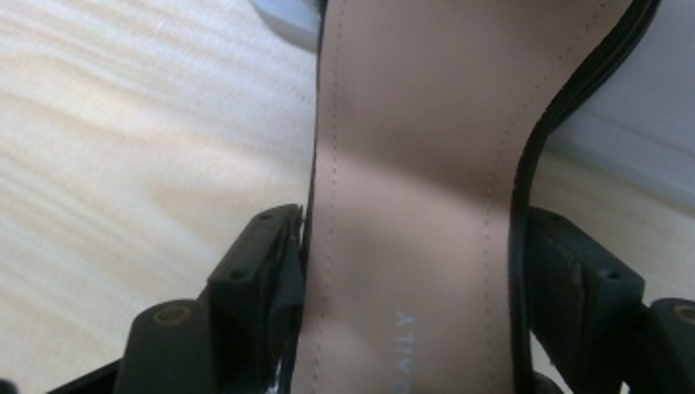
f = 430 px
The z-distance from the camera to the point at column 434, row 267 is 8.1cm.
Along the camera's viewing axis, the sandal near column 413, row 167 is 8.7cm out.
From where the picture was taken, the point at column 676, row 285 is about 11.5cm away.
